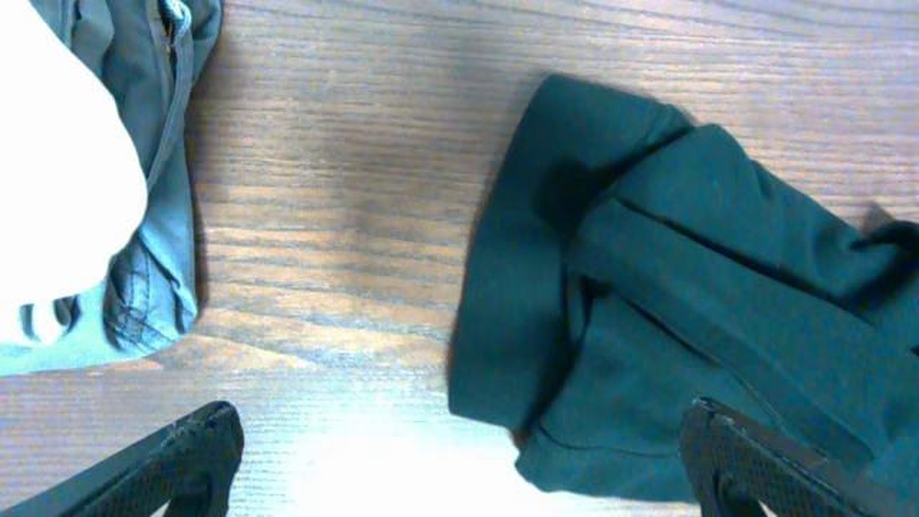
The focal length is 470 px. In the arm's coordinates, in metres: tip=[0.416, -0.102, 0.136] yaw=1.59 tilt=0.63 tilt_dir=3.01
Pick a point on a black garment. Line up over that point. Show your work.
Black garment: at (675, 286)
Where the gripper would land: (428, 370)
Gap right in the image ≈ 0.119 m
Gap up in the image ≈ 0.043 m
Image right, in the arm's axes = (cos(yaw), sin(yaw)) = (cos(1.59), sin(1.59)) = (-0.019, 1.000)
Image up, in the arm's axes = (-sin(yaw), cos(yaw)) = (-1.000, -0.019)
Move = gap right × image right + gap up × image up = 0.119 × (-0.019, 1.000) + 0.043 × (-1.000, -0.019) = (-0.045, 0.118) m
Goal = tip + move = (0.416, -0.102) + (-0.045, 0.118) = (0.371, 0.016) m
Distance to move = √((-0.045)² + 0.118²) = 0.126 m
Lined up already (within 0.02 m)? 0.126 ≥ 0.02, so no
